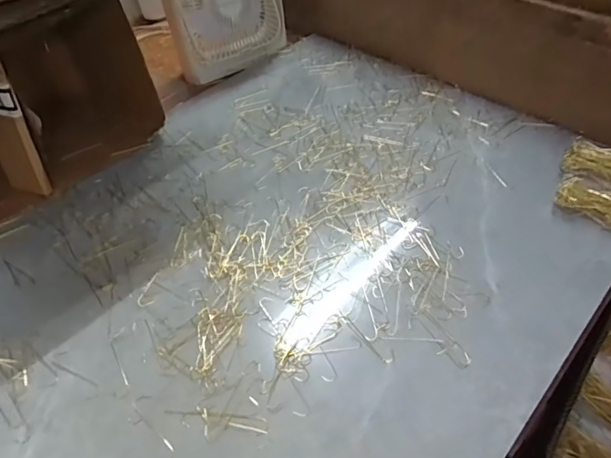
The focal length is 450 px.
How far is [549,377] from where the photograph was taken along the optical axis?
0.38m

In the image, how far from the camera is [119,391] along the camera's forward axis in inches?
15.67

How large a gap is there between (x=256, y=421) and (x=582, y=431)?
1.422 ft

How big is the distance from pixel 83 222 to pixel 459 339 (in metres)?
0.44

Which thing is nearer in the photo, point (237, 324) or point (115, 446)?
point (115, 446)

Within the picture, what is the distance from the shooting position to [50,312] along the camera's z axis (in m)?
0.46

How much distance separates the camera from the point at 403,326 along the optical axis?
1.358 ft

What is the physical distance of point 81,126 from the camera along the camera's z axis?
0.66 metres

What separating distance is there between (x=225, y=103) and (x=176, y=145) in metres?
0.12

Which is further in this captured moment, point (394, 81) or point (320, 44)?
point (320, 44)

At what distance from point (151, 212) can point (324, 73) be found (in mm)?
367

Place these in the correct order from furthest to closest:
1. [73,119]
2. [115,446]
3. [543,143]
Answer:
[73,119] > [543,143] > [115,446]

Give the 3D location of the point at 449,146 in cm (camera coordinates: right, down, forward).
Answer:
(18.9, -10.9, 58.7)

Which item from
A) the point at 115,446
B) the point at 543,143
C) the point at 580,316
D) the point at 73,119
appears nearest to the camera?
the point at 115,446

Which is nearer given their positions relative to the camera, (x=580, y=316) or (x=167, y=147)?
(x=580, y=316)

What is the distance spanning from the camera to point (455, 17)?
61.4 centimetres

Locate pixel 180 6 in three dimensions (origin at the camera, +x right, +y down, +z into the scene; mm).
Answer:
(-189, -339, 697)

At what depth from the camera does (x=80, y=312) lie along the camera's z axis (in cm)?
45.8

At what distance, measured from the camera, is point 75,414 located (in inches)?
15.39

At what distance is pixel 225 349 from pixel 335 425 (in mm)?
119

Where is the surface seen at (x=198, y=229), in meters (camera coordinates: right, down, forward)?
(-0.120, 0.000, 0.518)

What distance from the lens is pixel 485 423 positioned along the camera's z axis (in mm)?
354

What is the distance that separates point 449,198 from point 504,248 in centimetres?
9.2
